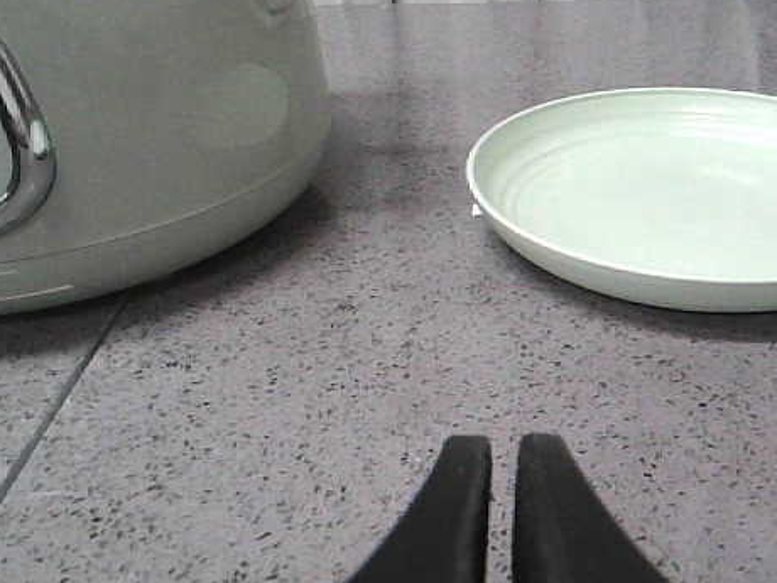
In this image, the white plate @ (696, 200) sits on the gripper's right.
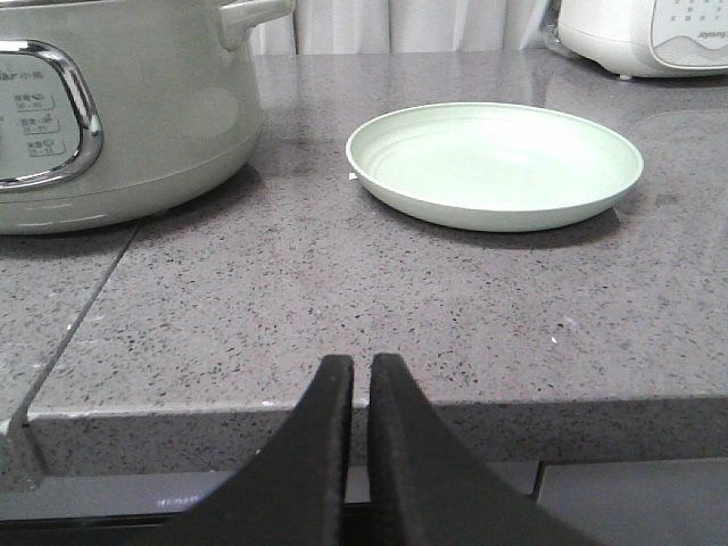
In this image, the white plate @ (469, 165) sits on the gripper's right.
